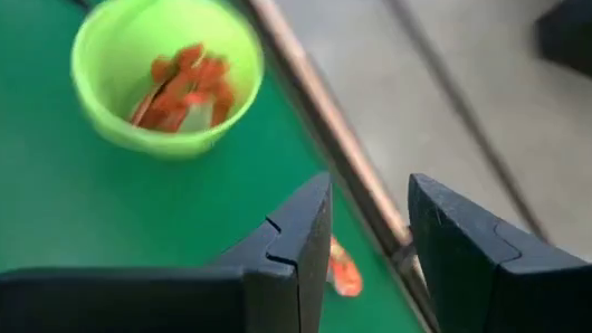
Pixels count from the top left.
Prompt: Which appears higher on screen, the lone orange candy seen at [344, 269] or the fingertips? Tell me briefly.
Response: In the picture, the fingertips appear higher than the lone orange candy seen at [344, 269].

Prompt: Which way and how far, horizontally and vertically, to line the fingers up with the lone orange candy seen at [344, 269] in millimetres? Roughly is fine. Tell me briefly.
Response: Jog 9 mm to the left and 220 mm down.

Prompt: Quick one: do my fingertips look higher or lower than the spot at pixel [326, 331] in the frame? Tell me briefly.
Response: The fingertips are higher in the frame.

